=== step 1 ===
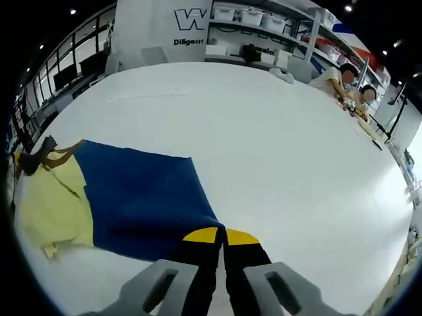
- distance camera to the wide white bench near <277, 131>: 9.8 inches
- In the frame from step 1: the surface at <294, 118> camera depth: 11.9 inches
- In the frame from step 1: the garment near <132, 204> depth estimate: 4.8 inches
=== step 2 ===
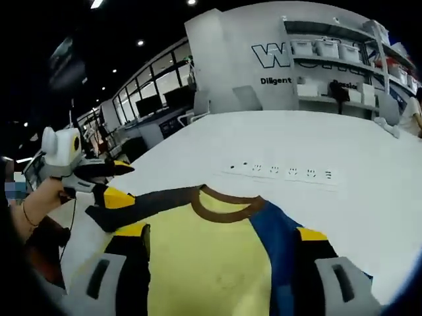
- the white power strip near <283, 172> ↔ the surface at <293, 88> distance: 89.3 inches
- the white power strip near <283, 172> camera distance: 10.9 inches
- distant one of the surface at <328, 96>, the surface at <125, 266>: The surface at <328, 96>
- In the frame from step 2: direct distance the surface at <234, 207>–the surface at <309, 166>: 7.9 inches
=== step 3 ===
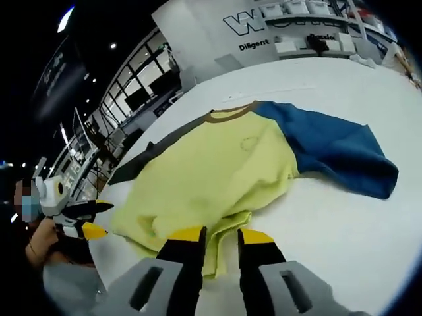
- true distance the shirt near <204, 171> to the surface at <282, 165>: 4.4 inches
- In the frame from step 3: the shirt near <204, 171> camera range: 8.1 inches
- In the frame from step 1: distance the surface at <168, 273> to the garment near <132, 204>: 3.9 inches
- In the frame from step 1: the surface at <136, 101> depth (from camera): 11.4 inches
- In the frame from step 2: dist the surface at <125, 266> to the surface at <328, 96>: 85.9 inches
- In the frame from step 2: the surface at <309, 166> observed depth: 10.7 inches
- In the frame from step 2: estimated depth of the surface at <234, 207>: 9.0 inches
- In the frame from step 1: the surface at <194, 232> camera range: 3.7 inches
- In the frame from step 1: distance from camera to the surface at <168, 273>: 2.0 inches
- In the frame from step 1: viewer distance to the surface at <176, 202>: 5.3 inches
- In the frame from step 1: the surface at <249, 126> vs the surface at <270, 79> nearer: The surface at <249, 126>
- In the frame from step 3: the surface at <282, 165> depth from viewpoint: 5.8 inches
